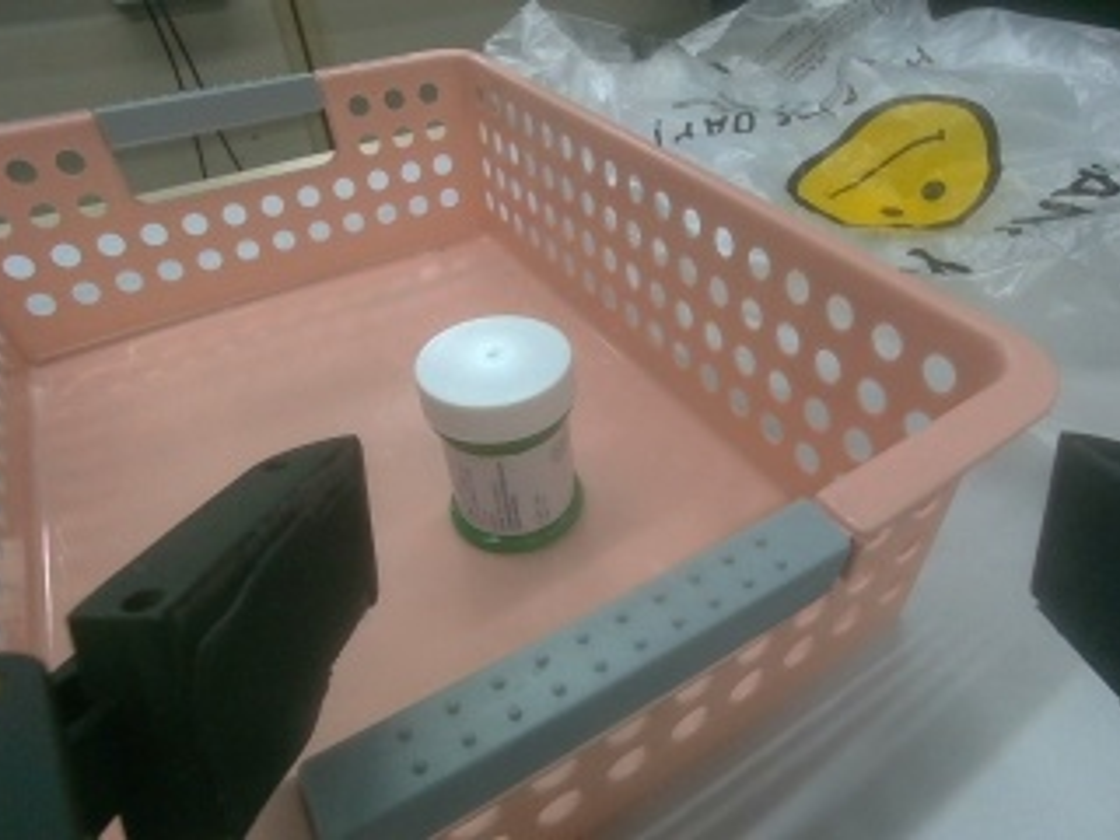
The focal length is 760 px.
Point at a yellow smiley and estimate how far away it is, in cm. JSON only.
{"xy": [904, 173], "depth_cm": 37.4}
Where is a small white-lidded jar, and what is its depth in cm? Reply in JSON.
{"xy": [491, 369], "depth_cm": 19.3}
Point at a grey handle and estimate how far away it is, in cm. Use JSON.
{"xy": [201, 113], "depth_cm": 28.7}
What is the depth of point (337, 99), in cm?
30.9
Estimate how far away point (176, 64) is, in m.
1.22
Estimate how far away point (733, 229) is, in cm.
20.9
